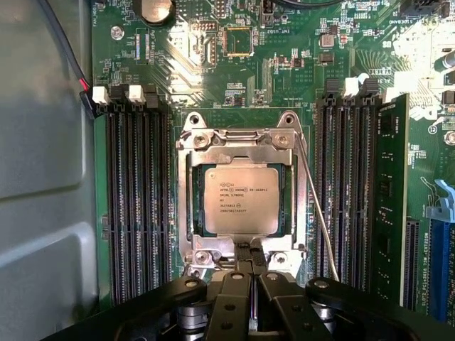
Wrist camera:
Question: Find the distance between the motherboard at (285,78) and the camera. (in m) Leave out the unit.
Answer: 0.162

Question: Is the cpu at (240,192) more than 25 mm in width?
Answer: Yes.

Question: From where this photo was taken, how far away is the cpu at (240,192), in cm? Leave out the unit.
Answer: 15.9

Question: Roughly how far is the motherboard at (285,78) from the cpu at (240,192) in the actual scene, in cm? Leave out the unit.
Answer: 7.1

